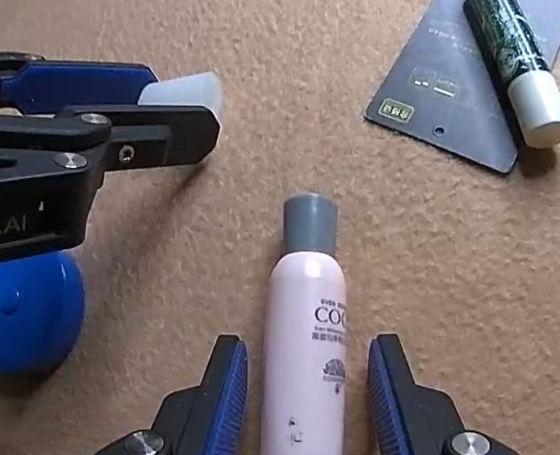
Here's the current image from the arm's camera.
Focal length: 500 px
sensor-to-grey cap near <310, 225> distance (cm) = 13.2
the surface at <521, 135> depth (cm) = 14.2
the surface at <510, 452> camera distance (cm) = 7.0
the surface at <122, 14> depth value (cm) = 21.9
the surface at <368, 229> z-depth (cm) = 14.7
